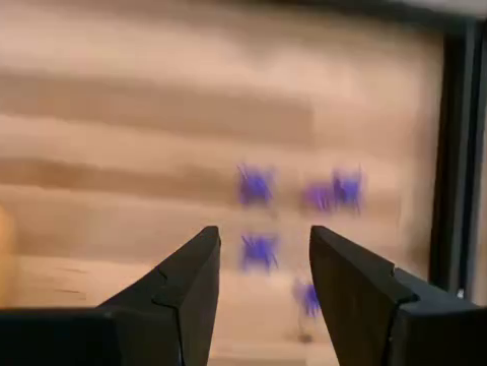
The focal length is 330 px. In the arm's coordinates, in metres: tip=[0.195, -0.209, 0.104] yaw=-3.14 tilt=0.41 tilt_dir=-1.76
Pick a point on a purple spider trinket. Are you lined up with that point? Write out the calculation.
Purple spider trinket: pixel (260, 244)
Spot straight below the gripper: (239, 217)
Offset right in the picture ≈ 0.014 m
Offset up in the picture ≈ -0.019 m
Picture right, in the arm's axes = (cos(yaw), sin(yaw)) = (cos(-3.14), sin(-3.14)) = (-1.000, -0.002)
Picture up, in the arm's axes = (-sin(yaw), cos(yaw)) = (0.002, -1.000)
Move = offset right · picture right + offset up · picture up = 0.014 · (-1.000, -0.002) + (-0.019) · (0.002, -1.000) = (-0.014, 0.019) m
Goal = tip + move = (0.195, -0.209) + (-0.014, 0.019) = (0.181, -0.190) m
Distance to move = √((-0.014)² + 0.019²) = 0.024 m
Lined up (within 0.02 m)? 0.024 ≥ 0.02, so no
